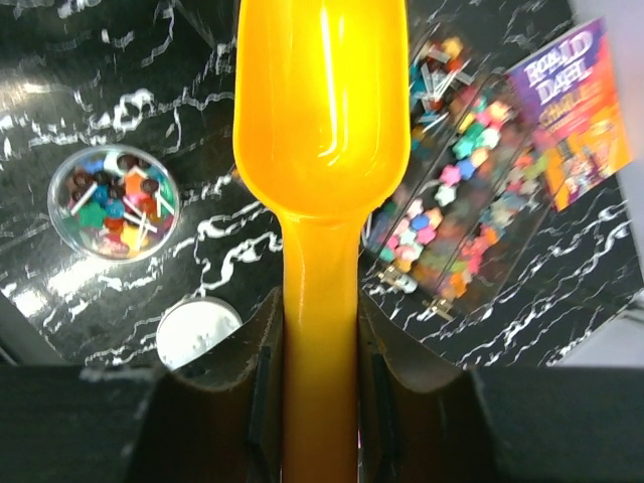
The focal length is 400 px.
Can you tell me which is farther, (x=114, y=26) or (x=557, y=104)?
(x=557, y=104)

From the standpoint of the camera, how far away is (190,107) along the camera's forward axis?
0.370 m

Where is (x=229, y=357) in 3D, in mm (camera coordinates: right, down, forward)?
(-20, 24, 84)

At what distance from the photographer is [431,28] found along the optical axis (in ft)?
1.419

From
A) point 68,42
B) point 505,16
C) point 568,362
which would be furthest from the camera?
point 568,362

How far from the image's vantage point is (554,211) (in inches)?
21.15

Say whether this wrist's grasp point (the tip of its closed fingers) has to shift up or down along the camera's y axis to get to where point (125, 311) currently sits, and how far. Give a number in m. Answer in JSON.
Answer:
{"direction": "down", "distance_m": 0.045}

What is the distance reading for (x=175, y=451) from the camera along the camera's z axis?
0.043m

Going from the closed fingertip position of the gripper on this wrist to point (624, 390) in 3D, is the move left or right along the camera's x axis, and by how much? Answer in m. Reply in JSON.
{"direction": "right", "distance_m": 0.027}

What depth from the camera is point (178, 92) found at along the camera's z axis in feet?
1.195

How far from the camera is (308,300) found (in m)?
0.114

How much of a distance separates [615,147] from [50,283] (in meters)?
0.684

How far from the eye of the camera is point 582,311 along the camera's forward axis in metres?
0.588

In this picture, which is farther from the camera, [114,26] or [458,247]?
[458,247]

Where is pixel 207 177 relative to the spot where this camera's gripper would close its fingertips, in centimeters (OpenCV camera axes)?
(-11.4, -8.6, 23.7)

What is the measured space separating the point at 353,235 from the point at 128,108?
0.323m

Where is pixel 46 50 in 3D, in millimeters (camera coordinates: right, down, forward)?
(-235, -164, 327)

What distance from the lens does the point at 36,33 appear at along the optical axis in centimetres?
32.3

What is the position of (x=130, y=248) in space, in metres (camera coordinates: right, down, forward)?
(-0.169, 0.002, 0.339)

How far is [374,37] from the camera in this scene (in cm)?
14.3

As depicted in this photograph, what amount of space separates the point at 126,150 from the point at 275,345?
11.05 inches

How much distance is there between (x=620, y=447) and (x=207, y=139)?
1.293 ft

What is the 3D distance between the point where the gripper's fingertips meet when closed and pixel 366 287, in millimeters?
320

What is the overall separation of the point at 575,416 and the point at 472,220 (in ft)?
1.542

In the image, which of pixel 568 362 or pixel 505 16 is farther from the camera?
pixel 568 362

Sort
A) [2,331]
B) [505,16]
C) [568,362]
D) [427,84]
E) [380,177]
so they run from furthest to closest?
[568,362] > [505,16] > [427,84] > [2,331] > [380,177]
